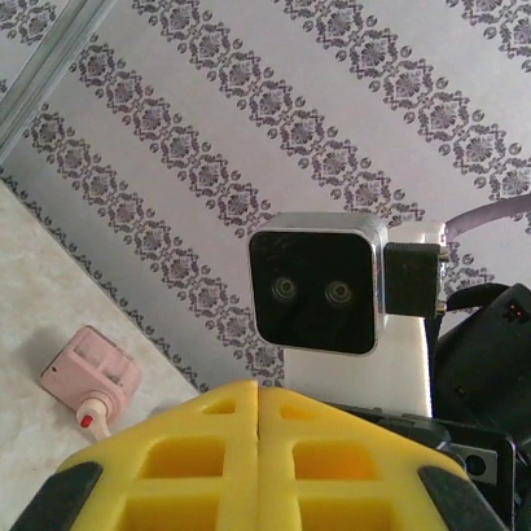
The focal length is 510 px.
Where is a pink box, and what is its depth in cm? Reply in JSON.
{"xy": [90, 368], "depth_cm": 49.6}
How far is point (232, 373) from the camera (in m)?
0.746
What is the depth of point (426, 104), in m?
0.639
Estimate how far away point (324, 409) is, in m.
0.080
